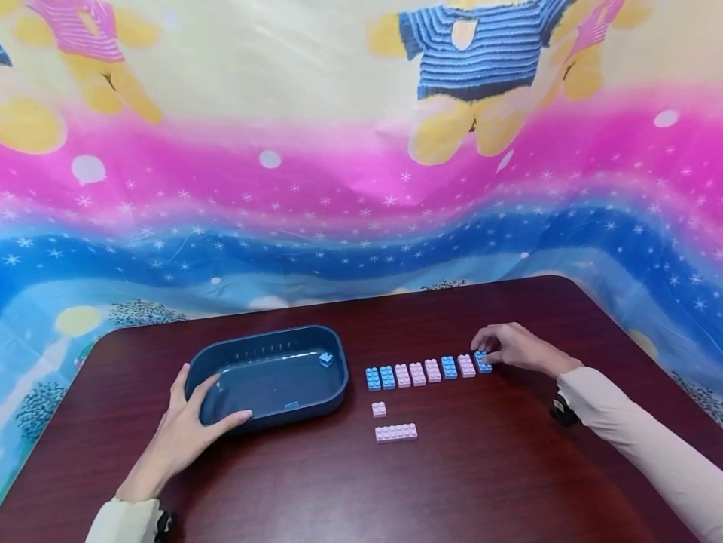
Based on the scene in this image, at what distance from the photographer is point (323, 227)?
55.5 cm

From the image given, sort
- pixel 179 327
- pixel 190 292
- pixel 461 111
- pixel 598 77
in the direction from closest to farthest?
pixel 461 111 < pixel 598 77 < pixel 190 292 < pixel 179 327

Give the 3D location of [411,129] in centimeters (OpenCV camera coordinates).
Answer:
(6.5, -20.6, 46.3)

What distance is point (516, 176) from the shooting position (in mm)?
613

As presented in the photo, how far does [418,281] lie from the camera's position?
75.0cm

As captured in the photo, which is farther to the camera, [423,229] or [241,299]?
[241,299]

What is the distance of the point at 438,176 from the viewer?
49.8cm

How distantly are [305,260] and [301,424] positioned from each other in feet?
0.965

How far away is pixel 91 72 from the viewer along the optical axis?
1.359 ft

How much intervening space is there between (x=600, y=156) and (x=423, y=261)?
0.351 meters

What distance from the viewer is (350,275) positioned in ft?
2.193

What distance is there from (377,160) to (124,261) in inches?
17.45

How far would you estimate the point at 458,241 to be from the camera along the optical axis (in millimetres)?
694

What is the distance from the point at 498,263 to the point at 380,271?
270mm

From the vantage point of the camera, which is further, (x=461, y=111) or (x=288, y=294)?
(x=288, y=294)

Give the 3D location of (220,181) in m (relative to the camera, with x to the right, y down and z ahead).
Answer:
(-0.197, -0.140, 0.494)

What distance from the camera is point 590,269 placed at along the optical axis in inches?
30.00

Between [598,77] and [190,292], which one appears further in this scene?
[190,292]

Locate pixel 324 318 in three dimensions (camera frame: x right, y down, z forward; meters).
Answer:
(-0.078, 0.110, 0.739)

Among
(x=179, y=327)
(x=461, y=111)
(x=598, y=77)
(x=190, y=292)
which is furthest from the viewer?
(x=179, y=327)

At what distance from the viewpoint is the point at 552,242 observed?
0.737m

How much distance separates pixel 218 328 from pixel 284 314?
135 millimetres

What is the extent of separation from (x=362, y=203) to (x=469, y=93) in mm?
203
